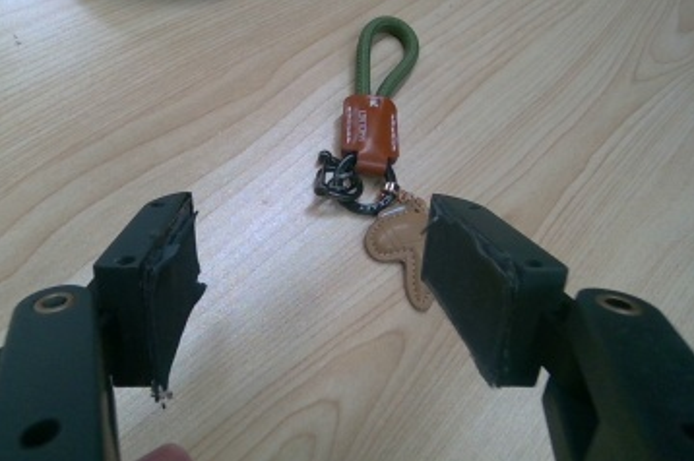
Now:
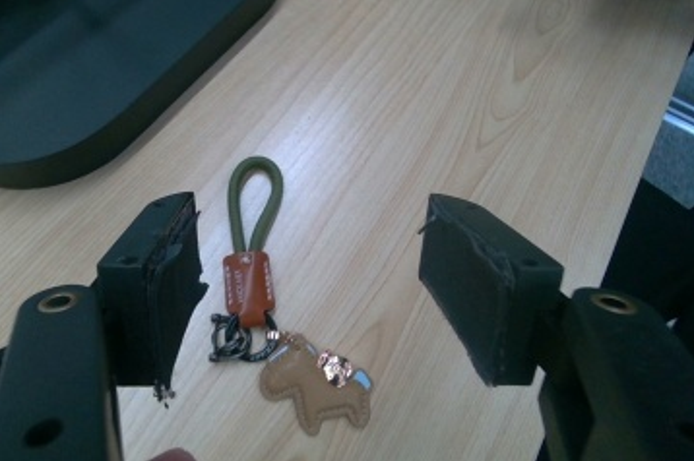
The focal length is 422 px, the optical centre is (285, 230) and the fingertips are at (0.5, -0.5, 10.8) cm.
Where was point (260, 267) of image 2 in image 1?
[387, 115]
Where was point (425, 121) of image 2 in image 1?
[577, 41]
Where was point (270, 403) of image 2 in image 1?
[373, 264]
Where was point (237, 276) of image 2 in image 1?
[361, 115]
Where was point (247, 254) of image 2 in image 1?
[374, 99]
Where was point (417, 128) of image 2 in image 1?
[567, 46]
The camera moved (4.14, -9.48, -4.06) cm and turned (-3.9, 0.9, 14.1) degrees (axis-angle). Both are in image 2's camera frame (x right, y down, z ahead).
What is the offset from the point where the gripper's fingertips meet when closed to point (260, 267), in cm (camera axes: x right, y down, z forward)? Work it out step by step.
Match in image 1: (387, 115)
Lens distortion: small
With the camera's turn undone = (387, 115) rotated by (3.9, -0.9, -14.1) degrees = (347, 63)
Parallax in y = 63 - 267 = -204 px
Pixels from centre = 63 - 230 = -167 px
Depth = (focal length × move down - pixels from centre × move ahead) / parallax = (422 × (-9.48) - (-167) × (-4.06)) / (-204) = (-4000.56 - 678.02) / (-204) = -4678.58 / (-204) = 22.9 cm
Right of the camera = (x - centre x) × depth / focal length = (260 - 285) × 22.9 / 422 = -1.4 cm
Down from the camera = (y - centre y) × depth / focal length = (267 - 230) × 22.9 / 422 = 2.0 cm
From the fingertips = (right, down, depth) - fingertips = (-1.4, 2.0, 22.9) - (0.5, -0.5, 10.8) = (-1.9, 2.5, 12.1) cm
Between the fingers? no
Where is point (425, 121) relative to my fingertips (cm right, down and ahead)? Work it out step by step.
Match in image 1: (577, 41)
Lens distortion: small
With the camera's turn undone = (577, 41) rotated by (3.9, -0.9, -14.1) degrees = (519, -60)
Parallax in y = -60 - 121 = -181 px
Pixels from centre = -60 - 230 = -290 px
Depth = (focal length × move down - pixels from centre × move ahead) / parallax = (422 × (-9.48) - (-290) × (-4.06)) / (-181) = (-4000.56 - 1177.4) / (-181) = -5177.96 / (-181) = 28.6 cm
Right of the camera ≈ 9.6 cm
Down from the camera ≈ -7.5 cm
From the fingertips = (right, down, depth) - fingertips = (9.6, -7.5, 28.6) - (0.5, -0.5, 10.8) = (9.1, -7.0, 17.8) cm
Between the fingers? no
